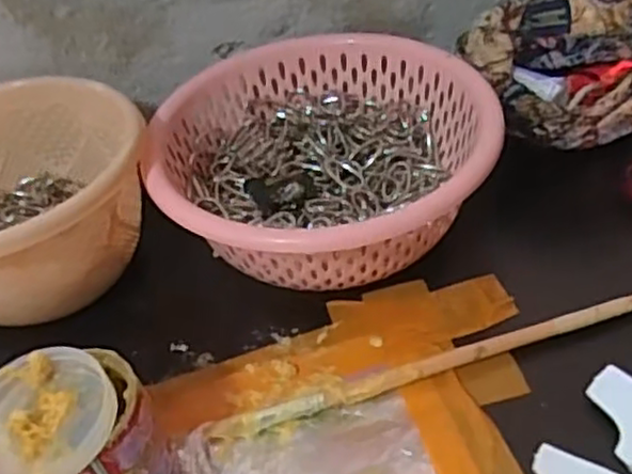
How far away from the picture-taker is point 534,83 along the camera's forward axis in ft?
1.628

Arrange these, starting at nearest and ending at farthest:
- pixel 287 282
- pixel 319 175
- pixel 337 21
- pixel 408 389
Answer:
1. pixel 408 389
2. pixel 287 282
3. pixel 319 175
4. pixel 337 21

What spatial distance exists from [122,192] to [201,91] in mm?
115

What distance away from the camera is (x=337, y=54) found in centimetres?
55.9

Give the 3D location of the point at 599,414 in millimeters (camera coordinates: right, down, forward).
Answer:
(150, 94, 388)

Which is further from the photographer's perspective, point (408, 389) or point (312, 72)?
point (312, 72)

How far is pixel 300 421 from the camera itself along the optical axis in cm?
40.5

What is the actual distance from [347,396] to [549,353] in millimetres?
121

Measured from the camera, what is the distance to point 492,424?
39.2cm

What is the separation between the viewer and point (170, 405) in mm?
419

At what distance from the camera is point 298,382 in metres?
0.425

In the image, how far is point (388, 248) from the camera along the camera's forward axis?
1.427ft

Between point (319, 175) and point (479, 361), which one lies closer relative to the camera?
point (479, 361)

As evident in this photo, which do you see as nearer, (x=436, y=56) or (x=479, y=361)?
(x=479, y=361)

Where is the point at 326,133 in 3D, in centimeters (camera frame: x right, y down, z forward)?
(0.8, -7.7, 55.3)

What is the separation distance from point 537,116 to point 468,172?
3.92 inches

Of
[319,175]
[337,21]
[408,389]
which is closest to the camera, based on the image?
[408,389]

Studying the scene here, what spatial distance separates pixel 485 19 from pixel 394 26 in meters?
0.095

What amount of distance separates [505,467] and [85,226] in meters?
0.269

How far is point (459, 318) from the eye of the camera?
446 mm

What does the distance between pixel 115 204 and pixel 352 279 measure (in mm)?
150

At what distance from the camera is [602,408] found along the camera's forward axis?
387 mm

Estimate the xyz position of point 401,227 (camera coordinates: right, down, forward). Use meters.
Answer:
(0.050, -0.005, 0.431)
